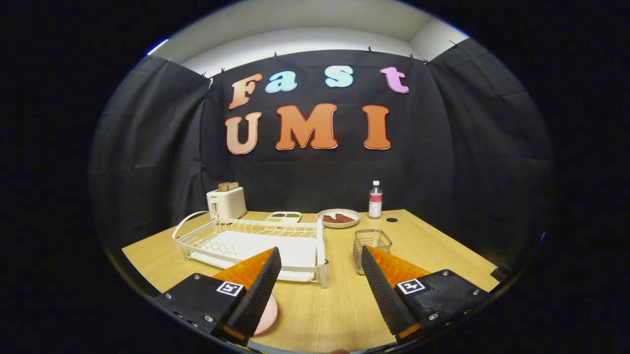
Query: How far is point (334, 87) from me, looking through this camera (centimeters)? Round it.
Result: 82
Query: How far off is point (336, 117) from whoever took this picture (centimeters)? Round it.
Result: 84
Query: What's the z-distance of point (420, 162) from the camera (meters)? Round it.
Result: 0.81
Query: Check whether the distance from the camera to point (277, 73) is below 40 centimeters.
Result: nope
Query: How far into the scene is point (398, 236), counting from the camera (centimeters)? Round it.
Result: 50
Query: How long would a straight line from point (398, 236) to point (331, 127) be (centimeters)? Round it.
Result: 71
